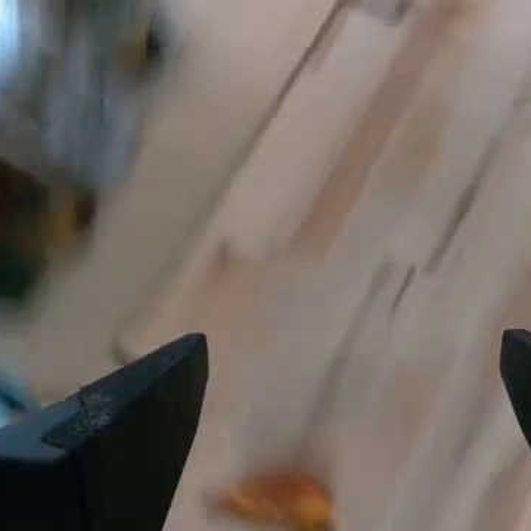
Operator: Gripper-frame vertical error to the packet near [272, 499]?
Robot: 24.2 centimeters down.
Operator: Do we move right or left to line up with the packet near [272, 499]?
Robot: Left.
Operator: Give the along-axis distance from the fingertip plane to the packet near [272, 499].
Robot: 19.4 centimeters.
